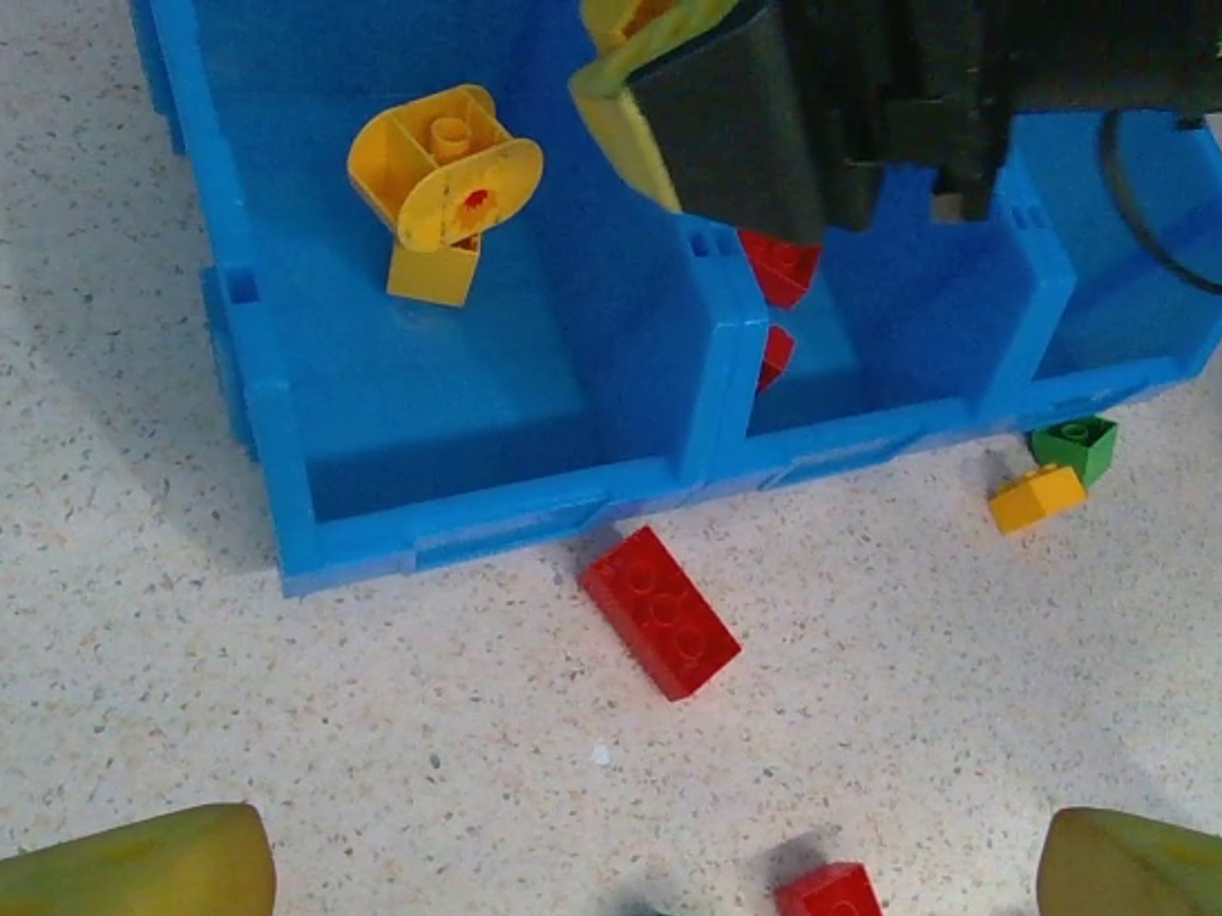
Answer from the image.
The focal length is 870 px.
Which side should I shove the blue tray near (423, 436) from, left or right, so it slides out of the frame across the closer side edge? Right
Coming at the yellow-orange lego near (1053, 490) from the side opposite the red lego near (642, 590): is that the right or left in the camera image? Right
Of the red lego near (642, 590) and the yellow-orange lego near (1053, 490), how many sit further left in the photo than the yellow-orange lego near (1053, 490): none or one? One
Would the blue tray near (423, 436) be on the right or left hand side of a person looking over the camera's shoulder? Left
